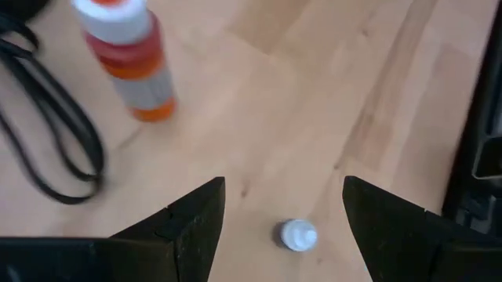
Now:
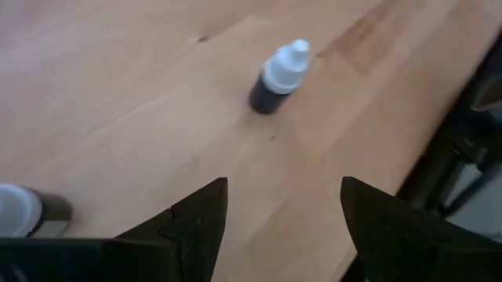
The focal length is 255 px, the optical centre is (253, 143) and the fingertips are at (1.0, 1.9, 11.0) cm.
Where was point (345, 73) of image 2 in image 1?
[360, 175]
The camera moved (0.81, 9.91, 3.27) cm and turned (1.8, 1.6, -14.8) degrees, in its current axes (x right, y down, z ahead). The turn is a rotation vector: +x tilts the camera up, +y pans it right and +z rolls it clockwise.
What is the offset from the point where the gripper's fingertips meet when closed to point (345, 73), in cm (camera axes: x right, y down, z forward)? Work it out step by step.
Match in image 1: (360, 175)
Lens distortion: small
With the camera's turn undone = (360, 175) rotated by (-1.8, -1.6, 14.8) degrees = (340, 208)
Disparity in y = 208 - 73 = 135 px
Pixels from centre = 208 - 143 = 65 px
Depth = (focal length * move down - pixels from centre * move ahead) / disparity = (255 * 9.91 - 65 * 3.27) / 135 = (2527.05 - 212.55) / 135 = 2314.5 / 135 = 17.1 cm
Right of the camera = (x - centre x) * depth / focal length = (345 - 253) * 17.1 / 255 = 6.2 cm
Down from the camera = (y - centre y) * depth / focal length = (73 - 143) * 17.1 / 255 = -4.7 cm
From the fingertips = (right, down, depth) - fingertips = (6.2, -4.7, 17.1) - (1.0, 1.9, 11.0) = (5.2, -6.6, 6.1) cm
Between the fingers? no
